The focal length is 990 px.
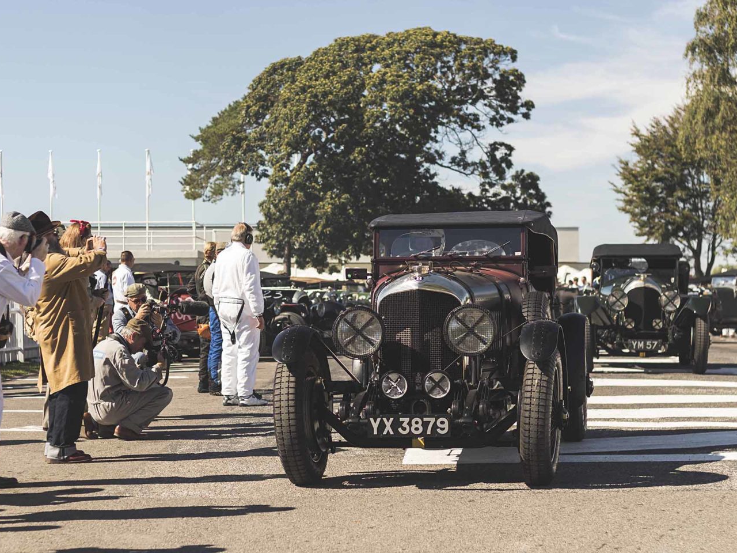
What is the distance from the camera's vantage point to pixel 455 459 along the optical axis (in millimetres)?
7736

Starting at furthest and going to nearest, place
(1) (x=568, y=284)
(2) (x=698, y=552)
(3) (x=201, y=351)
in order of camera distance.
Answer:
(1) (x=568, y=284)
(3) (x=201, y=351)
(2) (x=698, y=552)

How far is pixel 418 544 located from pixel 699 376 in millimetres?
10748

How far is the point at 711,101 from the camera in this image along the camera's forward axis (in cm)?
3447

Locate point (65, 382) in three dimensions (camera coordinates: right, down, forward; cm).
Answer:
(-230, 80, 751)

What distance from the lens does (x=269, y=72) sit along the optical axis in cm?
4325

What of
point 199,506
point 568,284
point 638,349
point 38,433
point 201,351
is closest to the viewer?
point 199,506

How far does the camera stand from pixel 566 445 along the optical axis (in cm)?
843

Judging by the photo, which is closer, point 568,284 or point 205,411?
point 205,411

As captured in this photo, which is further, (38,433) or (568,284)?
(568,284)

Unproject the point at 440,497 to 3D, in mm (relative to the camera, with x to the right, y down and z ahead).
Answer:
(451, 1395, 6250)

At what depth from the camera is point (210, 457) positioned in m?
7.90

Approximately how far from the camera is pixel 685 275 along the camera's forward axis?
57.8 feet

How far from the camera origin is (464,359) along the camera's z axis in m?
6.97

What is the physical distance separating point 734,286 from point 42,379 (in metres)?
25.4

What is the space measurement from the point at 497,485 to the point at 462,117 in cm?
3475

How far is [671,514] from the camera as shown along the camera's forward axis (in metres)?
5.70

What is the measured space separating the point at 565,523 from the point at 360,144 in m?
34.2

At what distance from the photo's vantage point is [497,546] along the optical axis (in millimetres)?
5021

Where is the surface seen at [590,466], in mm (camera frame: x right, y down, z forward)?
(1636, 1403, 7322)

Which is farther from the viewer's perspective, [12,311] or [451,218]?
[12,311]

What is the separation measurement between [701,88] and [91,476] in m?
32.1

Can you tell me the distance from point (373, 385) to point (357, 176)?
3224 cm
